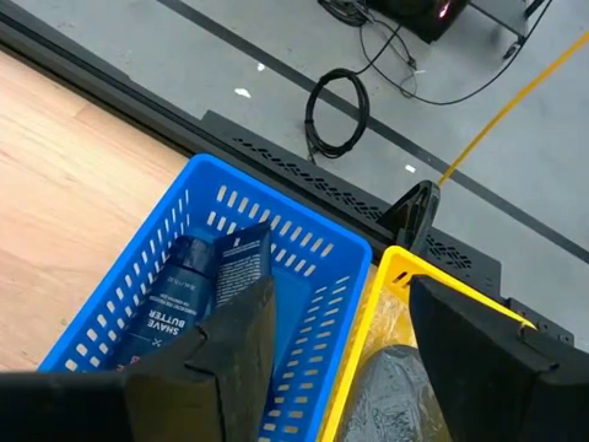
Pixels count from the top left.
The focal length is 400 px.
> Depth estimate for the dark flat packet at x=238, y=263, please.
about 23.1 cm
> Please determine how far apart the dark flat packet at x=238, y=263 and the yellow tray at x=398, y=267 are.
about 9.6 cm
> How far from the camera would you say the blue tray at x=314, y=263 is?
about 25.0 cm
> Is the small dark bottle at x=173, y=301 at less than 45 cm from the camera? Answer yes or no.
yes
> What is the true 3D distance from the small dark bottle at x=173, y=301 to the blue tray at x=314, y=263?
about 8.8 cm
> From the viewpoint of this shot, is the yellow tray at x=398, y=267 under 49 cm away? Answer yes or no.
yes
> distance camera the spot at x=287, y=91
about 154.1 cm
